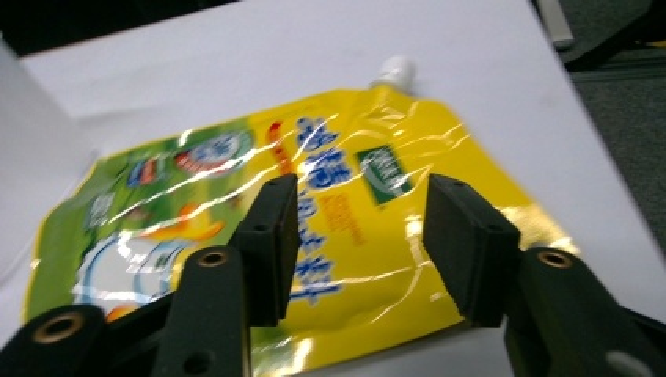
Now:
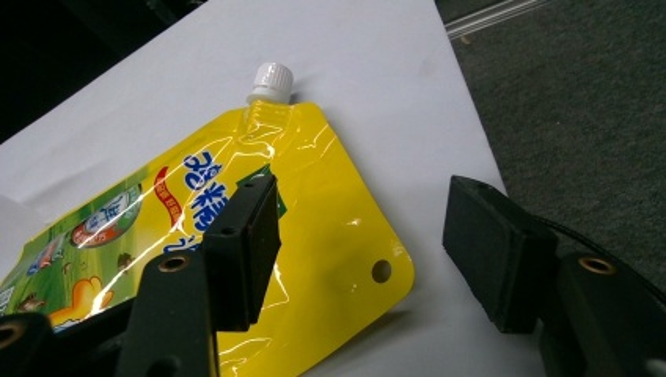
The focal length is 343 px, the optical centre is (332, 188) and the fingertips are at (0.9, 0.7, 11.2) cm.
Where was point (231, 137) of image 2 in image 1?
[349, 112]
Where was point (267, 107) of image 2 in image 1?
[392, 95]
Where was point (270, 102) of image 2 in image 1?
[396, 91]
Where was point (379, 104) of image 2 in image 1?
[499, 118]
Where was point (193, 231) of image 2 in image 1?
[307, 186]
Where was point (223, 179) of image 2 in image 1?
[341, 147]
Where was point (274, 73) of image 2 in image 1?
[404, 66]
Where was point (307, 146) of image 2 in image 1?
[434, 137]
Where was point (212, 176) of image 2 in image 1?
[328, 142]
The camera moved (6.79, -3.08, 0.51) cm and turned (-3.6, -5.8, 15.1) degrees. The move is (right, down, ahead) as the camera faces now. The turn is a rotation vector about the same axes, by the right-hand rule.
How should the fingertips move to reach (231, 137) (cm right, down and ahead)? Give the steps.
Same point in image 1: (349, 112)
Lens distortion: small
Without the rotation = (349, 112) rotated by (3.6, 5.8, -15.1) degrees = (360, 82)
Shift in x = 360 - 231 = 129 px
Pixels from centre = 360 - 332 = 28 px
Depth = (focal length * move right - pixels from centre * move ahead) / shift = (343 * 6.79 - 28 * 0.51) / 129 = (2328.97 - 14.28) / 129 = 2314.69 / 129 = 17.9 cm
Right of the camera = (x - centre x) * depth / focal length = (231 - 332) * 17.9 / 343 = -5.3 cm
Down from the camera = (y - centre y) * depth / focal length = (137 - 188) * 17.9 / 343 = -2.7 cm
Offset = (right, down, depth) - fingertips = (-5.3, -2.7, 17.9) - (0.9, 0.7, 11.2) = (-6.2, -3.4, 6.7) cm
Would closing now pinch that exact spot? no
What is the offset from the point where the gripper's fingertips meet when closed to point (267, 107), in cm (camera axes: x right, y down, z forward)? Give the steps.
Same point in image 1: (392, 95)
Lens distortion: small
Without the rotation = (392, 95) rotated by (3.6, 5.8, -15.1) degrees = (399, 52)
Shift in x = 399 - 267 = 132 px
Pixels from centre = 399 - 332 = 67 px
Depth = (focal length * move right - pixels from centre * move ahead) / shift = (343 * 6.79 - 67 * 0.51) / 132 = (2328.97 - 34.17) / 132 = 2294.8 / 132 = 17.4 cm
Right of the camera = (x - centre x) * depth / focal length = (267 - 332) * 17.4 / 343 = -3.3 cm
Down from the camera = (y - centre y) * depth / focal length = (107 - 188) * 17.4 / 343 = -4.1 cm
Offset = (right, down, depth) - fingertips = (-3.3, -4.1, 17.4) - (0.9, 0.7, 11.2) = (-4.2, -4.8, 6.2) cm
Would closing now pinch that exact spot? no
